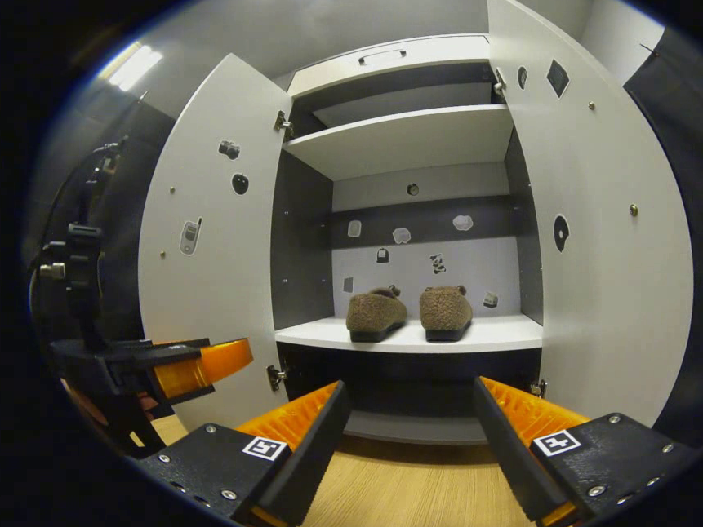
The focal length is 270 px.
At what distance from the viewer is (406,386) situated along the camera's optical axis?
0.544m

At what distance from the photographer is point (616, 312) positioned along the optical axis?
0.102 metres

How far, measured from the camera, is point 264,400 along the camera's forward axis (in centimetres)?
40.8

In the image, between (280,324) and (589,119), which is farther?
(280,324)

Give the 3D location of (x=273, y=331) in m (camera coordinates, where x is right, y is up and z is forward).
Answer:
(-0.155, -0.147, 0.476)

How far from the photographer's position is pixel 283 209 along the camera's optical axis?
0.537 m

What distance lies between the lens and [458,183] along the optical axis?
0.617 metres

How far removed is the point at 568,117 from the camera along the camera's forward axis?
129 mm

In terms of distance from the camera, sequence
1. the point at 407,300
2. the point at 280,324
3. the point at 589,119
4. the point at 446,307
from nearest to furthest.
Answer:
the point at 589,119 → the point at 446,307 → the point at 280,324 → the point at 407,300

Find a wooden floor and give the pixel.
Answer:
[406, 499]

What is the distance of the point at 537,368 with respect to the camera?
10.81 inches

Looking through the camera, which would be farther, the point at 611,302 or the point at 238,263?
the point at 238,263

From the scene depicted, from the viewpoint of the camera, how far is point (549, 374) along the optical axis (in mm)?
227

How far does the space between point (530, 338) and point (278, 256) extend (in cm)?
48.2

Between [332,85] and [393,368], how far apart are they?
78.7 centimetres

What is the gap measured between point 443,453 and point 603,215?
523 millimetres

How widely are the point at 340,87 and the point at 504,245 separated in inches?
23.49

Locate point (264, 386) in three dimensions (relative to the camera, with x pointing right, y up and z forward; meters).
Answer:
(-0.175, -0.253, 0.417)
